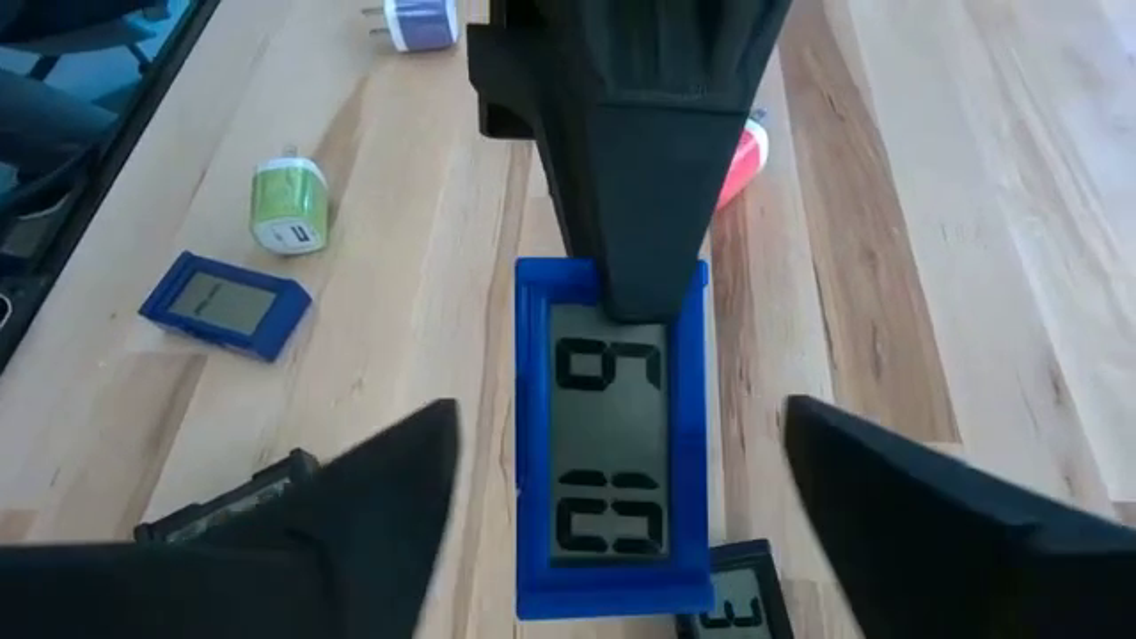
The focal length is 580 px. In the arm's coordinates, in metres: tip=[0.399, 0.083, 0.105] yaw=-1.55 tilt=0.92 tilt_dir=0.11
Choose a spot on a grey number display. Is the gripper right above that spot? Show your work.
Grey number display: at (611, 442)
Where the gripper would land: (636, 416)
Error right in the picture ≈ -0.004 m
Error up in the picture ≈ -0.010 m
Picture right, in the arm's axes = (cos(yaw), sin(yaw)) = (cos(-1.55), sin(-1.55)) = (0.021, -1.000)
Picture up, in the arm's axes = (-sin(yaw), cos(yaw)) = (1.000, 0.021)
Move = error right × picture right + error up × picture up = -0.004 × (0.021, -1.000) + (-0.010) × (1.000, 0.021) = (-0.010, 0.004) m
Goal = tip + move = (0.399, 0.083) + (-0.010, 0.004) = (0.389, 0.087) m
Distance to move = √((-0.010)² + 0.004²) = 0.011 m
Lined up (within 0.02 m)? 0.011 < 0.02, so yes
